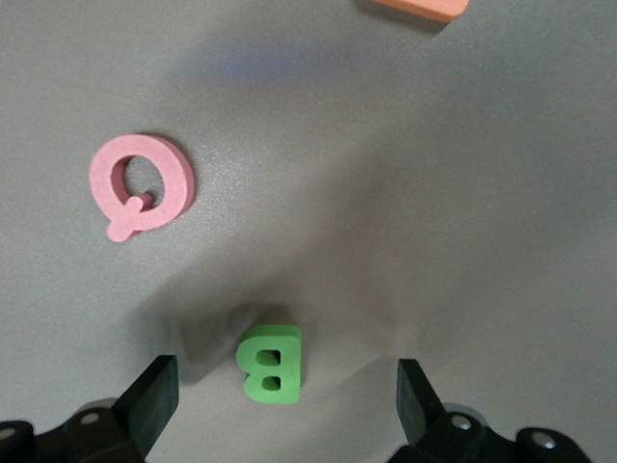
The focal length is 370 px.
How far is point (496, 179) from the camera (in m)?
0.133
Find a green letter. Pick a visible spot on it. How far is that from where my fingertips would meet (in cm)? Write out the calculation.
Where the fingertips would meet: at (288, 376), depth ~ 16.4 cm
Green letter: at (268, 352), depth ~ 15.0 cm
Forward = object depth - fingertip depth = 15.0 - 16.4 = -1.4 cm
Right of the fingertips ~ -0.7 cm
Down from the fingertips ~ -1.5 cm
Total distance = sqrt(forward**2 + right**2 + down**2) = sqrt((-1.4)**2 + (-0.7)**2 + (-1.5)**2) = 2.2 cm
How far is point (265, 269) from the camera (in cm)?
14.1
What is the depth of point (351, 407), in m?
0.159
